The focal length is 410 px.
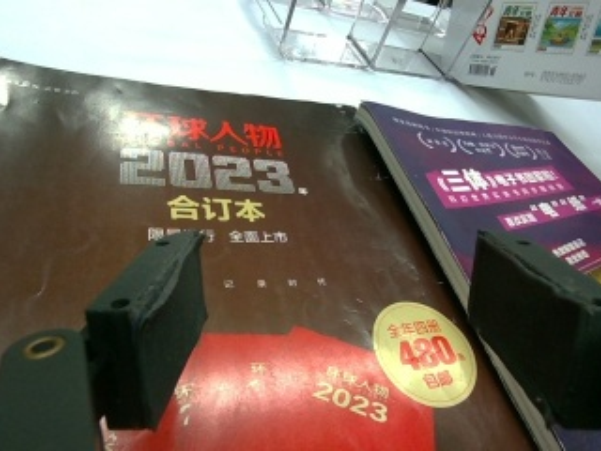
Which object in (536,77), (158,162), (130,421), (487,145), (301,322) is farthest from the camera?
(536,77)

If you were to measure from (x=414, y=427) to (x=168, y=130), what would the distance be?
0.166 meters

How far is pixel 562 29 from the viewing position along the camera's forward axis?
31.8 centimetres

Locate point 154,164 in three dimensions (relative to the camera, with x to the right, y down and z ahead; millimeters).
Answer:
(-64, -27, 181)

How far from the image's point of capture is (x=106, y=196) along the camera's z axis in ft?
0.530

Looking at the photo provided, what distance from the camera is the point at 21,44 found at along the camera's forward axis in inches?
8.33

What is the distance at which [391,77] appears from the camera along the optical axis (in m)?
0.329

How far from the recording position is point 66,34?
0.229 m

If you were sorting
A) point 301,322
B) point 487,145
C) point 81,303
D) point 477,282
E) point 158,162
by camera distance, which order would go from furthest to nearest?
1. point 487,145
2. point 158,162
3. point 301,322
4. point 81,303
5. point 477,282

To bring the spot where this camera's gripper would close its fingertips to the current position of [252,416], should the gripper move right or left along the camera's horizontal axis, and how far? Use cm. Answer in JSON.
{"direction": "left", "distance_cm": 2.5}

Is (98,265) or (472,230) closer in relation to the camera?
(98,265)

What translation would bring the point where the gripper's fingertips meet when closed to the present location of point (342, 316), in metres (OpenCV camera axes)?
(0.006, 0.028, 0.046)

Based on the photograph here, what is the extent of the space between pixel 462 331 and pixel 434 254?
4.1 cm

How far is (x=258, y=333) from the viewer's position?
144 mm

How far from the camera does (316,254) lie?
0.578ft

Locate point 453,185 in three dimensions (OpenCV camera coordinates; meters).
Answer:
(0.084, -0.022, 0.222)

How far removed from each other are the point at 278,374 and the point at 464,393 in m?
0.073

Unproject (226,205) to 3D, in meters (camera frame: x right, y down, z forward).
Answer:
(-0.032, -0.009, 0.178)

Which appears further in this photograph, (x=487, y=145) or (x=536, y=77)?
(x=536, y=77)

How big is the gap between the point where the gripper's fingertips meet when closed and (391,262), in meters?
0.081

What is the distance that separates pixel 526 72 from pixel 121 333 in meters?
0.381

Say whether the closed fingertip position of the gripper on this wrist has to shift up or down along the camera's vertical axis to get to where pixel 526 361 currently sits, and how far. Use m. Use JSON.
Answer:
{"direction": "down", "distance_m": 0.019}

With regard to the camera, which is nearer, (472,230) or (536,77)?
(472,230)

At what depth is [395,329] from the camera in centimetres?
16.4

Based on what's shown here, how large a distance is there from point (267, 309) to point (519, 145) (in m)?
0.231

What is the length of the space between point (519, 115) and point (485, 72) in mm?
49

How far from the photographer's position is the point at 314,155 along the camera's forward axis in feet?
0.729
